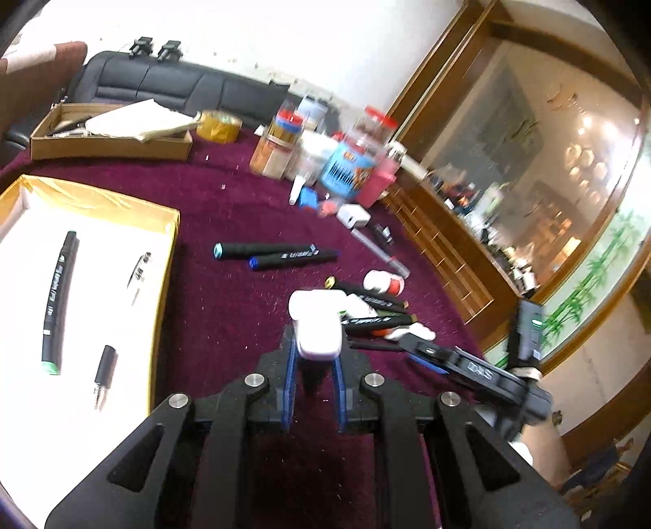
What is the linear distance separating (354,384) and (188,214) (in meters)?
0.293

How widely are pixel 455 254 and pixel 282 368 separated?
3.611ft

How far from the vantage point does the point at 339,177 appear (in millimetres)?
514

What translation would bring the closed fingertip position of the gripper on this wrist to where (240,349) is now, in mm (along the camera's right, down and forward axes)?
(-63, 37, 76)

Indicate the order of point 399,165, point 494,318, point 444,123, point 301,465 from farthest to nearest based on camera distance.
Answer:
point 444,123, point 494,318, point 399,165, point 301,465

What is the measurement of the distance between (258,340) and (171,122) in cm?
40.0

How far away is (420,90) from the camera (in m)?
1.301

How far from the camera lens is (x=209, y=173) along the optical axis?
1.257ft

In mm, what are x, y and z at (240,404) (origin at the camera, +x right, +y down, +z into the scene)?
(-22, 41, 66)

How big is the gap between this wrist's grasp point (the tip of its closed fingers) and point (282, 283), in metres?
0.168

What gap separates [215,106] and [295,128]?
1072 mm

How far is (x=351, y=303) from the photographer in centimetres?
28.8

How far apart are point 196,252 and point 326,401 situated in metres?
0.204

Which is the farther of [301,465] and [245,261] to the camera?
[245,261]

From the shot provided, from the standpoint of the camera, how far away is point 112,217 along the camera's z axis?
19.9 cm

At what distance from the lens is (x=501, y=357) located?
0.825m

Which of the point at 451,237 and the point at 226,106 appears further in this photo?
the point at 226,106

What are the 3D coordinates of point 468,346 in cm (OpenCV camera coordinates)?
(29.2, 14.9, 38.9)

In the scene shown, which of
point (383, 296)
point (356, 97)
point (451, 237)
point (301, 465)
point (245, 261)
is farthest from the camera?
point (356, 97)

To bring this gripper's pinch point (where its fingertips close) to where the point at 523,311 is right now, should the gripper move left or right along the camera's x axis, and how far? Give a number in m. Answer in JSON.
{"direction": "right", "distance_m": 0.204}

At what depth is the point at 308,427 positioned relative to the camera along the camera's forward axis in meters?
0.182

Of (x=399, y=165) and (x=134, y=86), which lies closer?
(x=399, y=165)

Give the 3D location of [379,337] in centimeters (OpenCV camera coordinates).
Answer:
(8.6, 9.0, 30.8)

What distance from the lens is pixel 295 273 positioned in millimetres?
318

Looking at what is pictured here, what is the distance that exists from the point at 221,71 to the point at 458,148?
1.493 meters

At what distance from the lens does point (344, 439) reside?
186mm

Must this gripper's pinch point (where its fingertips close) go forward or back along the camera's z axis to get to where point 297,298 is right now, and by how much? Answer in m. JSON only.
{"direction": "forward", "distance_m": 0.122}
